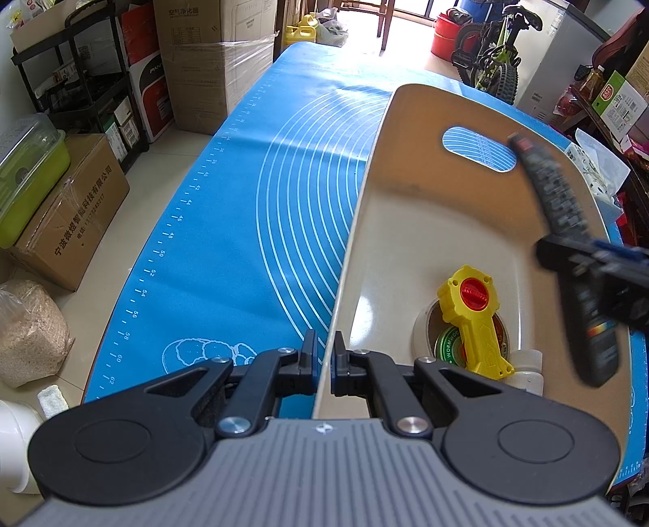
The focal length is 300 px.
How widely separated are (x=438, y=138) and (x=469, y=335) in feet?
0.57

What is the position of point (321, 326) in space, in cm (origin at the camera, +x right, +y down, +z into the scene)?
(-0.4, 4.5, 22.3)

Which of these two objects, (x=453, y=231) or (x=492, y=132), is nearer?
(x=492, y=132)

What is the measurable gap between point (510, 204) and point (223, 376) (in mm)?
312

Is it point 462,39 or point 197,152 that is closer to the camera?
point 197,152

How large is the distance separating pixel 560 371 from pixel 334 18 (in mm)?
1851

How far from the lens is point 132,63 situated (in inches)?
24.09

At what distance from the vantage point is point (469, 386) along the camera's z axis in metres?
0.07

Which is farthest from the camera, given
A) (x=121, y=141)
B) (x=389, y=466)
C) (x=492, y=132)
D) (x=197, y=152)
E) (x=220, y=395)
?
(x=197, y=152)

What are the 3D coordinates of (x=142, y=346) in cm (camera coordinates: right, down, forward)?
(-14.1, 6.2, 19.5)

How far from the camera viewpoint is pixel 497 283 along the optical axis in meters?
0.26

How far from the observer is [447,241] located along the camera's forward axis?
276 millimetres

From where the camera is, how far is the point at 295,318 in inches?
8.83

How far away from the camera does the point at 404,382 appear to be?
0.08m

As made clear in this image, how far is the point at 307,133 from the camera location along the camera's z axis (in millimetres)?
329

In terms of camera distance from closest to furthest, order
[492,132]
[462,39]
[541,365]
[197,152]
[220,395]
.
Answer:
[220,395], [541,365], [492,132], [197,152], [462,39]

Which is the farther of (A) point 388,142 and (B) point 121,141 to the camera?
(B) point 121,141

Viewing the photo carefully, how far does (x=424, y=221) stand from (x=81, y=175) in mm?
785

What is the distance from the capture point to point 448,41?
1510mm

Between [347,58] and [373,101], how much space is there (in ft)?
0.51

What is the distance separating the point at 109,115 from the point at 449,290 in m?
0.97

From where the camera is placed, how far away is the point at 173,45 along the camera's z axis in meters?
0.64

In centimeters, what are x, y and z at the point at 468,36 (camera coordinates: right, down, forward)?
(74.5, -120.4, 111.8)
